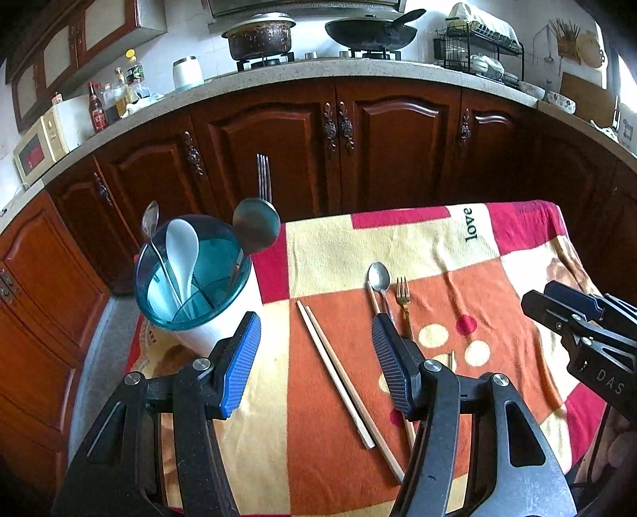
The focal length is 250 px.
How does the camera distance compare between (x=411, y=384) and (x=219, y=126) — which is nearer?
(x=411, y=384)

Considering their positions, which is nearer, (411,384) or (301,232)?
(411,384)

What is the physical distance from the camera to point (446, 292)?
301mm

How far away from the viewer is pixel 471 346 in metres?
0.239

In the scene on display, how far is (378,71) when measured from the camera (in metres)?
0.483

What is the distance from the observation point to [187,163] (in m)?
0.626

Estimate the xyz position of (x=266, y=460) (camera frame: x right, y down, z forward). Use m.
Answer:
(-0.047, 0.197, 0.177)

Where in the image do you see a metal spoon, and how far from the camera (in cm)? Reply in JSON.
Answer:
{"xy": [378, 278], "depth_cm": 32.7}

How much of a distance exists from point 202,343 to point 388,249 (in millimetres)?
267

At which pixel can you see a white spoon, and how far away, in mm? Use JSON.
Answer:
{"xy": [181, 254], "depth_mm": 222}

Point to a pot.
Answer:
[261,38]

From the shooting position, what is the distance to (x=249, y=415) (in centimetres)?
21.4

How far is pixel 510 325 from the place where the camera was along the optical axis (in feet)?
0.803

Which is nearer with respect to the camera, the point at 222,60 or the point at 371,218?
the point at 371,218

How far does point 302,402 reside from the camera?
22.4cm

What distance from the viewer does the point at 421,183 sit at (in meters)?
0.757

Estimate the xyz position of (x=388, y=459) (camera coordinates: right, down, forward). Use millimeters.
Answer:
(69, 186, 164)

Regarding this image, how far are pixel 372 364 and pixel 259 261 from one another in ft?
0.658

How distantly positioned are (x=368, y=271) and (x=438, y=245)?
0.391 ft

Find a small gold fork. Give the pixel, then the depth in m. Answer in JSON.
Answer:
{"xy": [402, 296], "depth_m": 0.305}

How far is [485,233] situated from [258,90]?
612 millimetres
